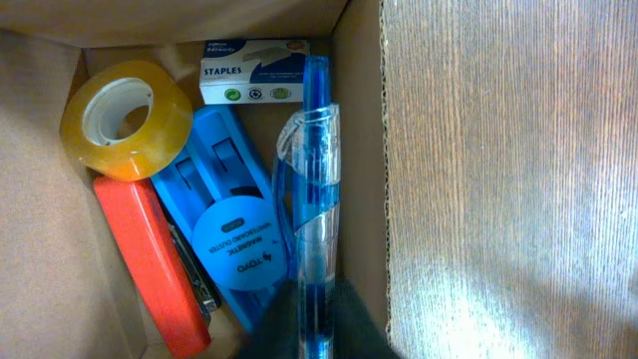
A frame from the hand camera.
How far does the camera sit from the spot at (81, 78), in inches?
About 6.4 inches.
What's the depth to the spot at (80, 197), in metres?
I'd say 0.156 metres.
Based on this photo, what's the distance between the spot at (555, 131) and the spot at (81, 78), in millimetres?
273 millimetres
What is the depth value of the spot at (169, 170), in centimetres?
Its depth is about 16.4 centimetres.
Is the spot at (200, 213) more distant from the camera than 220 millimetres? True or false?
False.
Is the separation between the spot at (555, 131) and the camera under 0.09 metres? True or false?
False.
